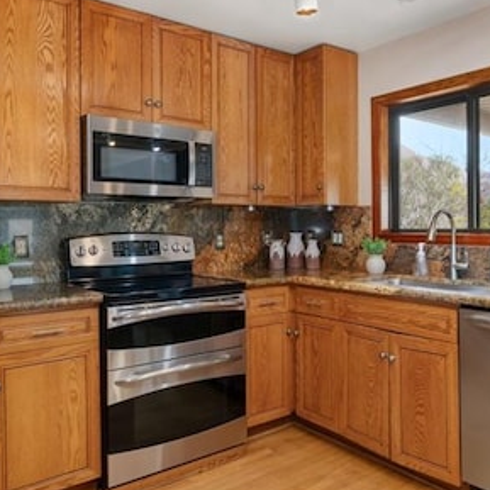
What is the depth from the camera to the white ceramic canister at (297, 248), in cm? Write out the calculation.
Opposite edges: (295, 231), (295, 268)
Actual span across the line of sight ≈ 26.7 cm
Span in pixels = 268 − 231 = 37 px
Focal length ≈ 510 px
Depth = focal length × actual span ÷ span in pixels = 510 × 26.7 ÷ 37 = 368.0 cm
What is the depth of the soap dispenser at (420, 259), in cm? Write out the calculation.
Opposite edges: (421, 242), (420, 276)
Actual span across the line of sight ≈ 20.5 cm
Span in pixels = √((421 − 420)² + (276 − 242)²) = 34 px
Depth = focal length × actual span ÷ span in pixels = 510 × 20.5 ÷ 34 = 307.5 cm
